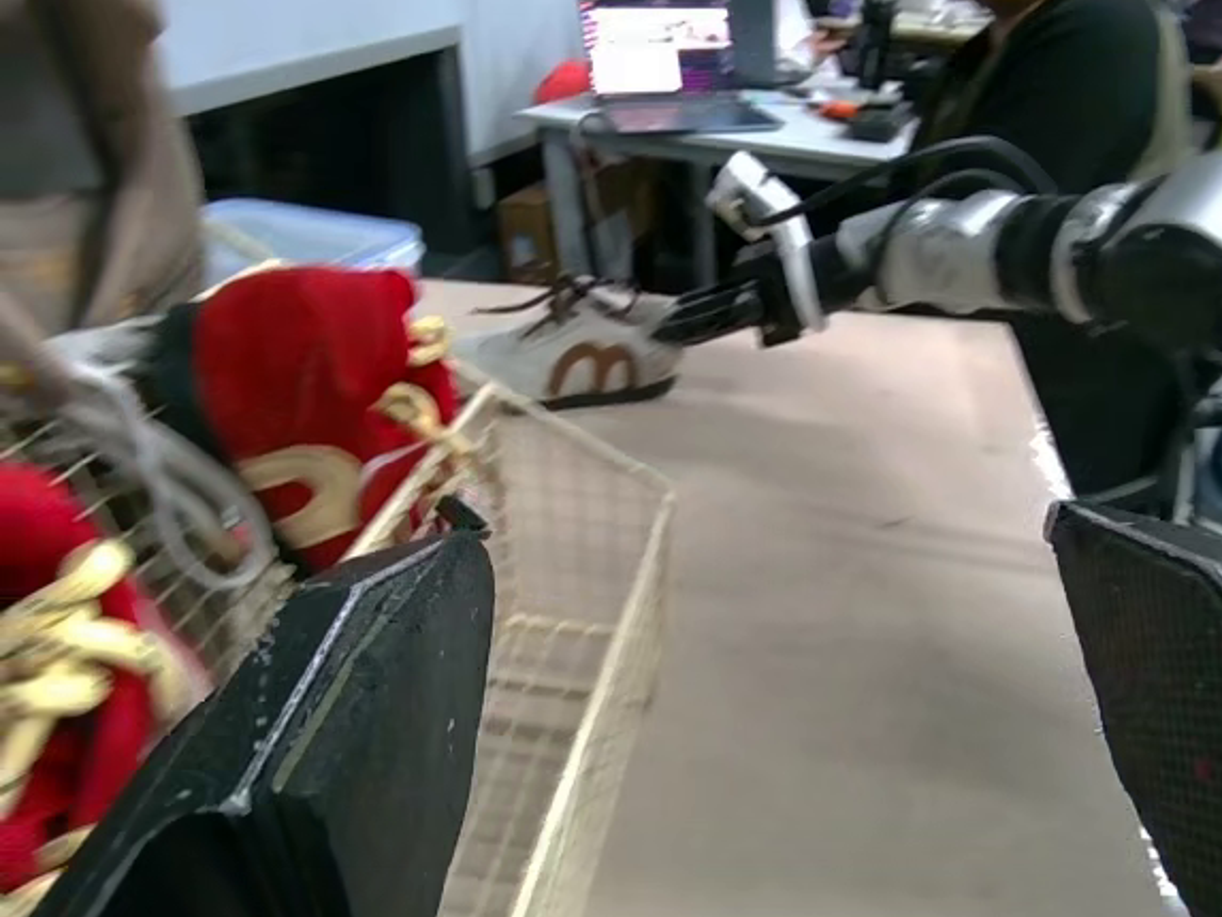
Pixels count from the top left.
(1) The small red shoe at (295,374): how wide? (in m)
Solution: 0.069 m
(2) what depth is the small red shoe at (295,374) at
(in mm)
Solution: 221 mm
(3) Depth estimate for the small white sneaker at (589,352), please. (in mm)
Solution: 548 mm
